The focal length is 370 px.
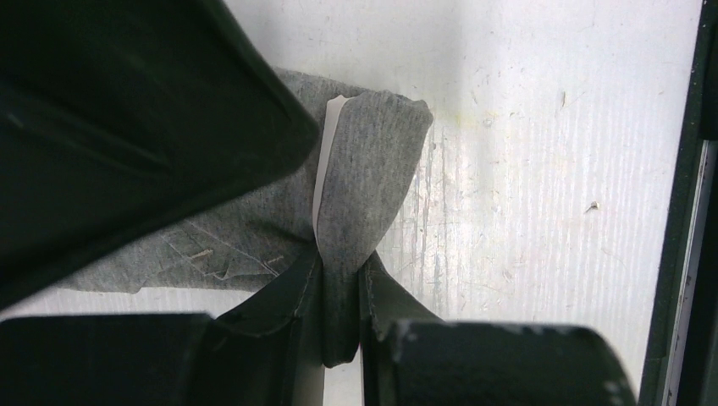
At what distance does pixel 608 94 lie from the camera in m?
0.153

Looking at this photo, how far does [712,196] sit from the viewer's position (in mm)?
169

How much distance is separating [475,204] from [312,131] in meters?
0.101

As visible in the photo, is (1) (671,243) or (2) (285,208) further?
(1) (671,243)

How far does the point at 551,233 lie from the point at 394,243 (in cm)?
7.1

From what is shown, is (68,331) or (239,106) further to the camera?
(239,106)

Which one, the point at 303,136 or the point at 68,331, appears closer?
the point at 68,331

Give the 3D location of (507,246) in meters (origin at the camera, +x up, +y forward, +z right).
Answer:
(-0.017, 0.163, 0.067)

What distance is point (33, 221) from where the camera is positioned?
0.046 meters

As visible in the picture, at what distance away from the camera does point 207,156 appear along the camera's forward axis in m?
0.061

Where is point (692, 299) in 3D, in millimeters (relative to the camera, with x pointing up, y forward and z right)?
(-45, 179, 166)

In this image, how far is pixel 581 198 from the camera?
0.161 meters

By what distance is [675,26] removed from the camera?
0.150 m

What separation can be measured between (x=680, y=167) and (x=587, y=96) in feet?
0.192

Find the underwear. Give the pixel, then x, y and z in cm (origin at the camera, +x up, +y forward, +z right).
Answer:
(372,161), at (1.4, 11.3, 0.5)

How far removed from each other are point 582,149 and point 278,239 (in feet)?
0.442

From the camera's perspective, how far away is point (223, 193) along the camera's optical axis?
2.58 inches

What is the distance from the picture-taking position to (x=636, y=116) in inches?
6.14
